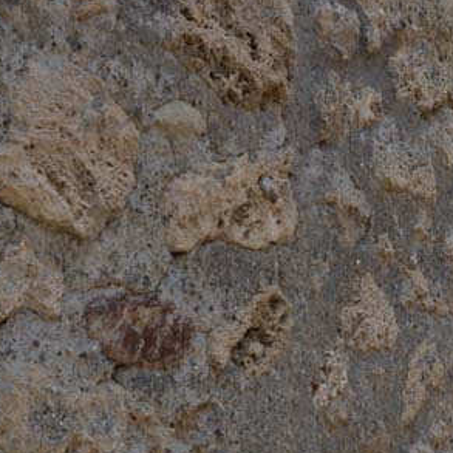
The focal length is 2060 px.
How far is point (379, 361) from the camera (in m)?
2.698
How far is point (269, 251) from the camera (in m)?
2.529
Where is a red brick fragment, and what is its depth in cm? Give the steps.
Position in the image: (138, 328)
Endpoints: (84, 314), (189, 344)
Apparent span = √((189 − 84)² + (344 − 314)²) = 109 px
True span ≈ 12.5 cm
Distance from the camera = focal length × true span / apparent span = 2060 × 12.5 / 109 = 236.2 cm
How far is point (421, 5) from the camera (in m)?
2.808
